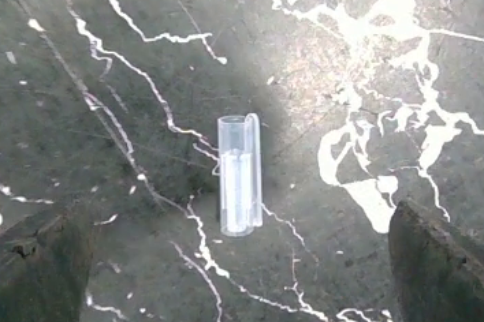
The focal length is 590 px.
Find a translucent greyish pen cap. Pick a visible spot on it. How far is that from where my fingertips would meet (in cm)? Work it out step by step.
Where the fingertips would meet: pixel (238, 208), depth ≈ 14.9 cm
Translucent greyish pen cap: pixel (239, 167), depth ≈ 20.5 cm
Forward = object depth - fingertip depth = 20.5 - 14.9 = 5.6 cm
Right of the fingertips ≈ 0.0 cm
Down from the fingertips ≈ -0.8 cm
Total distance = √(forward² + right² + down²) = √(5.6² + 0.0² + (-0.8)²) = 5.7 cm
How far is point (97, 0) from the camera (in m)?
0.183
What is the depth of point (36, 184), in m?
0.194
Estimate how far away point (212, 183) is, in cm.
20.5
